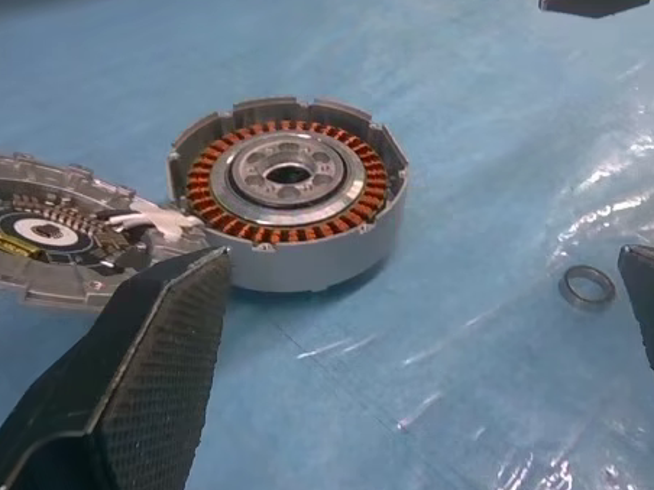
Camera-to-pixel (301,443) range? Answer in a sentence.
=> The camera is separated from pixel (301,443) by 0.170 m.
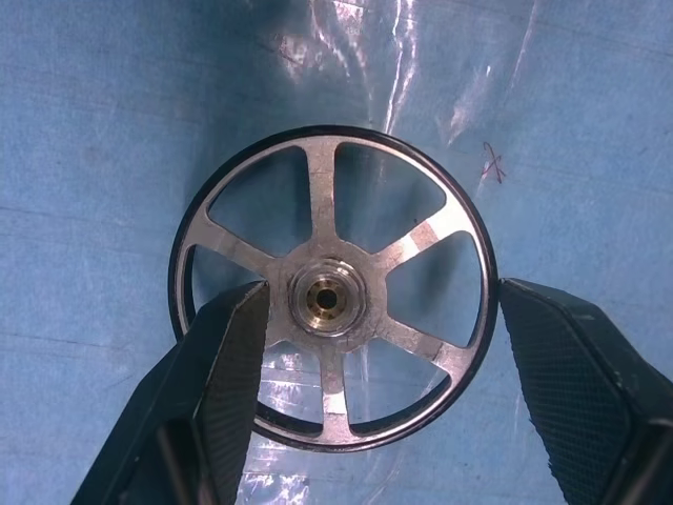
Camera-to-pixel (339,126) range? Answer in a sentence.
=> The camera is separated from pixel (339,126) by 0.100 m.
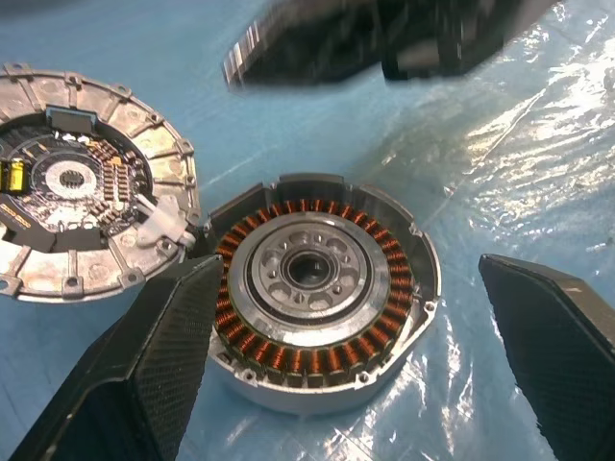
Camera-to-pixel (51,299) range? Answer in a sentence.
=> The camera is separated from pixel (51,299) by 0.110 m.
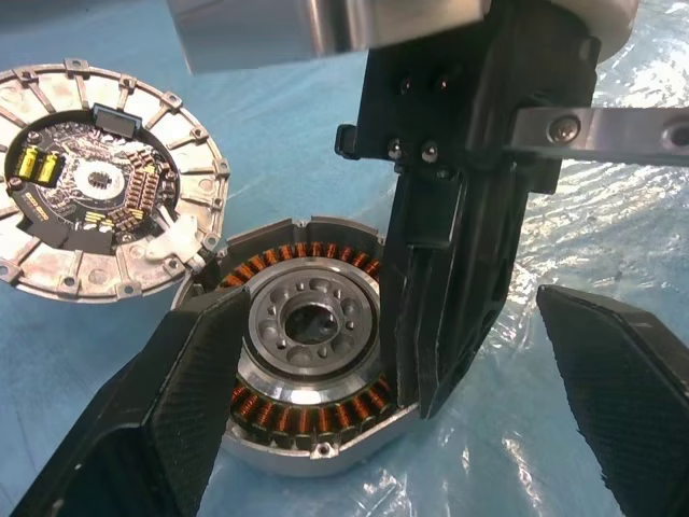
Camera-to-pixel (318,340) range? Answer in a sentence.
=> The camera is separated from pixel (318,340) by 0.141 m.
